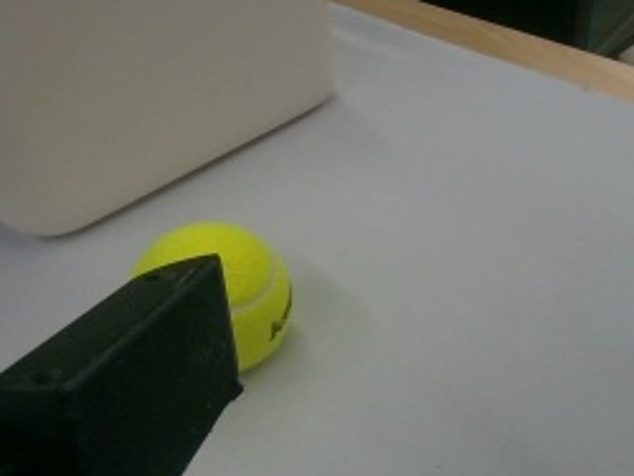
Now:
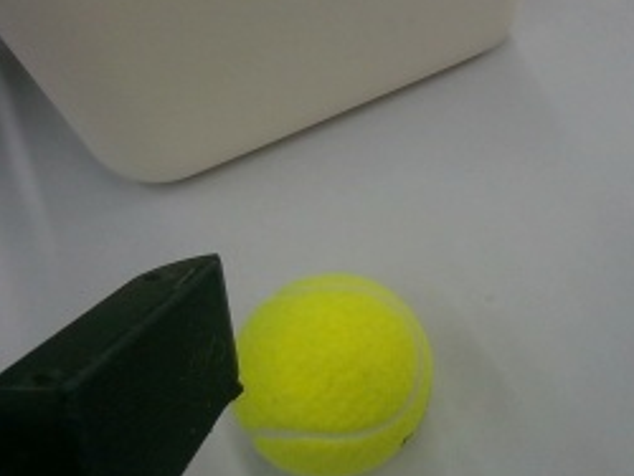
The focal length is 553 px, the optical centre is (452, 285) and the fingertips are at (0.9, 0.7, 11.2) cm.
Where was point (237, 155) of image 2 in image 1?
[125, 206]
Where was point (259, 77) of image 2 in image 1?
[133, 132]
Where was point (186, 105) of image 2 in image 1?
[74, 159]
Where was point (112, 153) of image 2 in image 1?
[16, 212]
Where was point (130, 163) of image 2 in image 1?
[32, 219]
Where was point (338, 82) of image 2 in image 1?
[199, 134]
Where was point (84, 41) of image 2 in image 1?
out of view
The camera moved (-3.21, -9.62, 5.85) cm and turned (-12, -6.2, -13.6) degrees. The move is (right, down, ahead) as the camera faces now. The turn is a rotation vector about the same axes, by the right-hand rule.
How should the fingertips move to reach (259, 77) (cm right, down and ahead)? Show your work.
Same point in image 1: (133, 132)
Lens distortion: small
With the camera's turn undone = (133, 132) rotated by (12, 6.2, 13.6) degrees = (241, -59)
Parallax in y = -59 - 77 = -136 px
Pixels from centre = -59 - 285 = -344 px
Depth = (focal length · move down - pixels from centre · move ahead) / parallax = (553 · (-9.62) - (-344) · 5.85) / (-136) = (-5319.86 - (-2012.4)) / (-136) = -3307.46 / (-136) = 24.3 cm
Right of the camera = (x - centre x) · depth / focal length = (259 - 452) · 24.3 / 553 = -8.5 cm
Down from the camera = (y - centre y) · depth / focal length = (77 - 285) · 24.3 / 553 = -9.1 cm
Offset = (right, down, depth) - fingertips = (-8.5, -9.1, 24.3) - (0.9, 0.7, 11.2) = (-9.4, -9.8, 13.1) cm
Between the fingers? no
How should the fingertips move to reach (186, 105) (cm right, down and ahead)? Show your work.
Same point in image 1: (74, 159)
Lens distortion: small
With the camera's turn undone = (74, 159) rotated by (12, 6.2, 13.6) degrees = (181, -41)
Parallax in y = -41 - 105 = -146 px
Pixels from centre = -41 - 285 = -326 px
Depth = (focal length · move down - pixels from centre · move ahead) / parallax = (553 · (-9.62) - (-326) · 5.85) / (-146) = (-5319.86 - (-1907.1)) / (-146) = -3412.76 / (-146) = 23.4 cm
Right of the camera ≈ -11.4 cm
Down from the camera ≈ -7.7 cm
Offset = (right, down, depth) - fingertips = (-11.4, -7.7, 23.4) - (0.9, 0.7, 11.2) = (-12.3, -8.4, 12.2) cm
Between the fingers? no
